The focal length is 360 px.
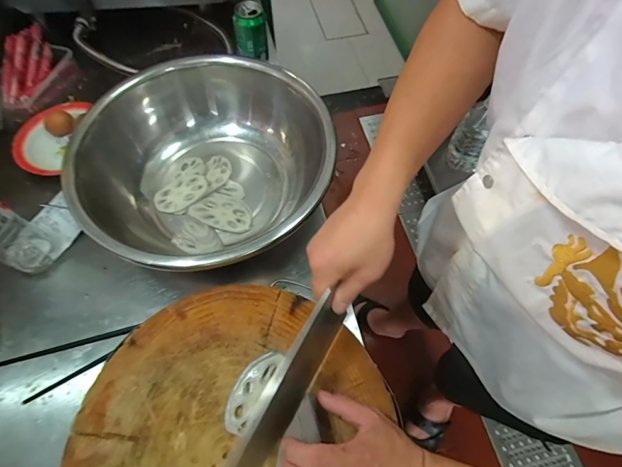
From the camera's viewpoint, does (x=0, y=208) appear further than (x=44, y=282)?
No

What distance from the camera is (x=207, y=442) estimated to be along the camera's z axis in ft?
1.320

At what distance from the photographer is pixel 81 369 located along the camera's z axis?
0.496 meters

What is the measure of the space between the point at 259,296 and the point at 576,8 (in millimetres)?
411

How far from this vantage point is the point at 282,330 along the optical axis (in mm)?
457

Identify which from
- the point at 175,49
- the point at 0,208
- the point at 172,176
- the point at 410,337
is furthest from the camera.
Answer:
the point at 410,337

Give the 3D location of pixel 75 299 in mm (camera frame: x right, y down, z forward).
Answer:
(-360, 100, 543)

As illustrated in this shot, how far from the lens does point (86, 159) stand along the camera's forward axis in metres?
0.508

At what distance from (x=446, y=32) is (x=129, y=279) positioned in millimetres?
536

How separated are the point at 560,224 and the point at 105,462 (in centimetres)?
49.8

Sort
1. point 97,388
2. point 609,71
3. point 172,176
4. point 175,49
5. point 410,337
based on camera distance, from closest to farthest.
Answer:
point 609,71, point 97,388, point 172,176, point 175,49, point 410,337

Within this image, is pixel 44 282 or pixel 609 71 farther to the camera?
pixel 44 282

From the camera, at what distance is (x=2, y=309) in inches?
20.80

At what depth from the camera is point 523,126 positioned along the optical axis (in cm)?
26.3

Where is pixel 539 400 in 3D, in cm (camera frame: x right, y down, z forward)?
(27.2, 19.8, 42.7)

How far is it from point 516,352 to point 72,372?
22.93 inches

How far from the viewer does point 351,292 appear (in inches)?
15.15

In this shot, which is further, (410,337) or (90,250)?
(410,337)

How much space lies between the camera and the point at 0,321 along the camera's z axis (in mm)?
519

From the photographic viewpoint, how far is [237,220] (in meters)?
0.602

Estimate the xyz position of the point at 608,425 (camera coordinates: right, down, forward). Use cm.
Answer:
(32.2, 20.8, 38.9)

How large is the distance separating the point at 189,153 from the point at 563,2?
58.9cm

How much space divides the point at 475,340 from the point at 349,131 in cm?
145.5
